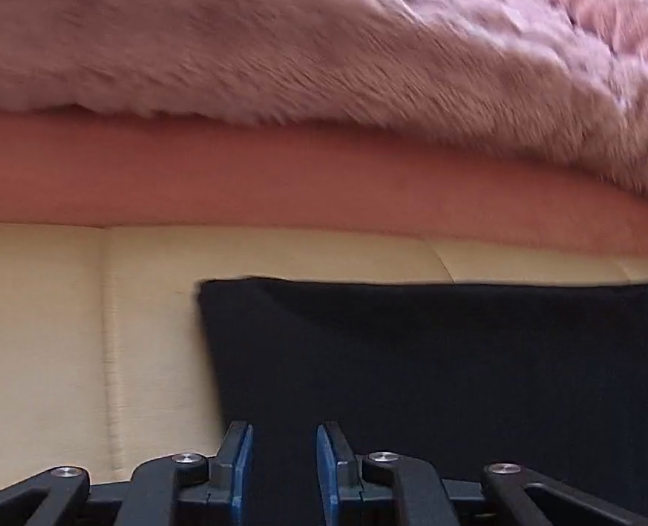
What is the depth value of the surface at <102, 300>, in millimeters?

around 231 mm

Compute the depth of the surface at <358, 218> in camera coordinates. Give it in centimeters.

around 31.9 cm

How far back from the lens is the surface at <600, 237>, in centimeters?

around 40.8 cm

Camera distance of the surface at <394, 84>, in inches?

around 12.1 in

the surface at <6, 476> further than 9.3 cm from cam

yes

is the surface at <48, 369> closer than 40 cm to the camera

yes

